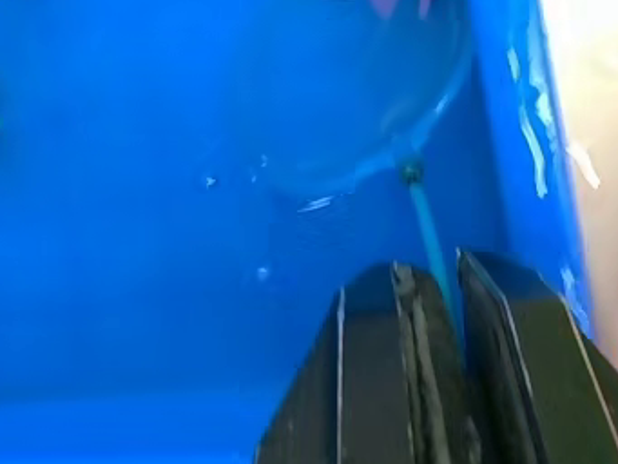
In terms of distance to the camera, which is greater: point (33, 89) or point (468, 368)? Comparing point (468, 368) and point (33, 89), the more distant object is point (33, 89).
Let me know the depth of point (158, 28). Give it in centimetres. Point (158, 28) sits 17.7 centimeters from the camera.
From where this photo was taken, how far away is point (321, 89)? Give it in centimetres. Point (321, 89) has a depth from the camera of 16.1 centimeters.
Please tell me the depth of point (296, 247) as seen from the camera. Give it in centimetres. The photo places point (296, 247) at a depth of 16.2 centimeters.
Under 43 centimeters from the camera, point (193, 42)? Yes
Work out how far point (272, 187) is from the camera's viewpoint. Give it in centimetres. Point (272, 187) has a depth from the camera of 16.4 centimeters.
